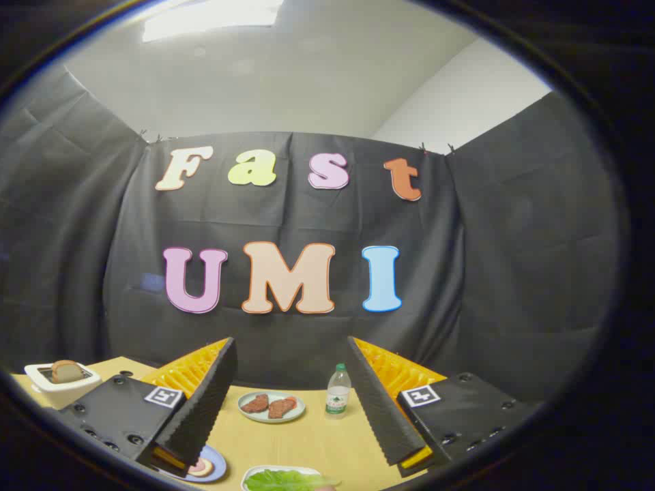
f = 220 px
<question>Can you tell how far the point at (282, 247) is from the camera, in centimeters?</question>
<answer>Roughly 85.6 cm.</answer>
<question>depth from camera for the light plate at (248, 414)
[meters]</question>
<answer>Estimated at 0.414 m.</answer>
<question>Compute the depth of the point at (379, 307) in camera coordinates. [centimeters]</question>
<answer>It's roughly 83.9 cm from the lens.</answer>
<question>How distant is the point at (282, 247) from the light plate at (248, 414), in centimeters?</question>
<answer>The distance is about 69.0 cm.</answer>
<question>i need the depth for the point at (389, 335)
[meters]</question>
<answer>0.806 m or so.</answer>
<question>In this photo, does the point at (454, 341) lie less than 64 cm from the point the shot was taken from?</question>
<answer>No.</answer>
